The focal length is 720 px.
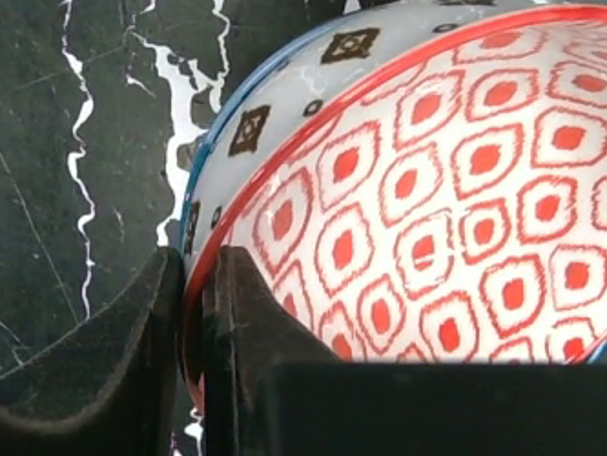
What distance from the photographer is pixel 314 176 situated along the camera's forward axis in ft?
0.601

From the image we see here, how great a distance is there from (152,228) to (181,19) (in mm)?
76

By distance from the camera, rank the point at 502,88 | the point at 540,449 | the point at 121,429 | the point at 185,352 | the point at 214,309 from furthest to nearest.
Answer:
the point at 502,88
the point at 185,352
the point at 214,309
the point at 121,429
the point at 540,449

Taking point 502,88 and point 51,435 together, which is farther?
point 502,88

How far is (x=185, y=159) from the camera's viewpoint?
0.249 m

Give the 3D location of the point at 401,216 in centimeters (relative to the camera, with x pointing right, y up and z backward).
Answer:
(2.6, 0.3, -19.4)

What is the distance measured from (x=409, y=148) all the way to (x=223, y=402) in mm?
114

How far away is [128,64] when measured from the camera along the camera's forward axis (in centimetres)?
23.6

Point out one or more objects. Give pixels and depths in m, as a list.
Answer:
- red-patterned bowl (473,192): 0.191 m
- blue-rimmed bowl (281,124): 0.121 m

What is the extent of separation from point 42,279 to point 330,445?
0.252 meters

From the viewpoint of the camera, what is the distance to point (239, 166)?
0.124 m

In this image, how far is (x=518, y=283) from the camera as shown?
0.193 m

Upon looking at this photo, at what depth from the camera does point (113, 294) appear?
270 mm

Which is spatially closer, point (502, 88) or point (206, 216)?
point (206, 216)

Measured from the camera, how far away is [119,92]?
0.239 metres

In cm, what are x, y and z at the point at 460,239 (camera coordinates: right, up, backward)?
(4.1, -0.3, -19.5)

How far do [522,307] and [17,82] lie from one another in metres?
0.176

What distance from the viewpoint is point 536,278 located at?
0.627 feet
